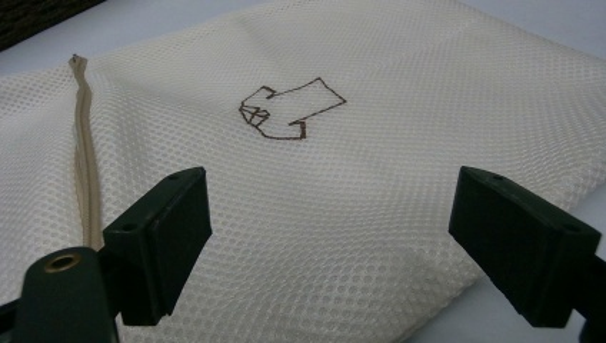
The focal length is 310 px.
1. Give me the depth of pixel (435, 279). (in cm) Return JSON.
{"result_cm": 12.2}
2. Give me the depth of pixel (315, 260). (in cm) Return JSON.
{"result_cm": 13.3}
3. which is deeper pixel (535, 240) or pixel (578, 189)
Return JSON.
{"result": "pixel (578, 189)"}
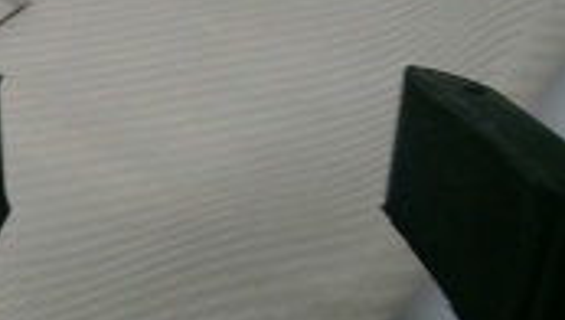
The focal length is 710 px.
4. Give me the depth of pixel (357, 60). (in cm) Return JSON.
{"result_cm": 18.9}
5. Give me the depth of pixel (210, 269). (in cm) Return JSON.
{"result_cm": 15.1}
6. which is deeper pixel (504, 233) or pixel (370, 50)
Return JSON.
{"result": "pixel (370, 50)"}
